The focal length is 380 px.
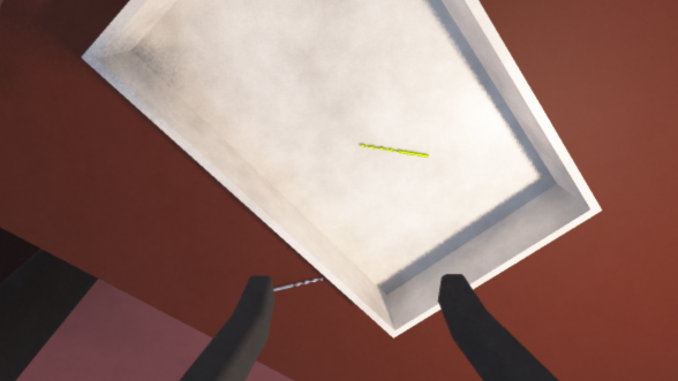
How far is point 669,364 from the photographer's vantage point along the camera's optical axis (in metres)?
0.435

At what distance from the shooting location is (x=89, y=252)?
0.335 metres

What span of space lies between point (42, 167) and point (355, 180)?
0.247 metres

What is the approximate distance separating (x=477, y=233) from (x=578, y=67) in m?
0.151

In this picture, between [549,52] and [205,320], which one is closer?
[549,52]

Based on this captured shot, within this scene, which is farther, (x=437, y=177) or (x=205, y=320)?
(x=205, y=320)

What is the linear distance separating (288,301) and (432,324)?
0.151 metres

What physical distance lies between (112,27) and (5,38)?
0.108 meters

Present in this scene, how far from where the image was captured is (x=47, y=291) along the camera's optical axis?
0.487 m

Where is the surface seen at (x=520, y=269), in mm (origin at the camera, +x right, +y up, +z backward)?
(175, -77, -364)

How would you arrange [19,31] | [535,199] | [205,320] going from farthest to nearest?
1. [205,320]
2. [535,199]
3. [19,31]

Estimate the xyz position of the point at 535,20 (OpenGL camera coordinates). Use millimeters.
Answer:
(138, 119, -267)

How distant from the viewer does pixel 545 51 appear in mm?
277

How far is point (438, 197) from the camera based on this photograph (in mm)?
322

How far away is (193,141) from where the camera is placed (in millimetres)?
251

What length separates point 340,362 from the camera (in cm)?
41.0

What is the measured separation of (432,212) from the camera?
328 mm
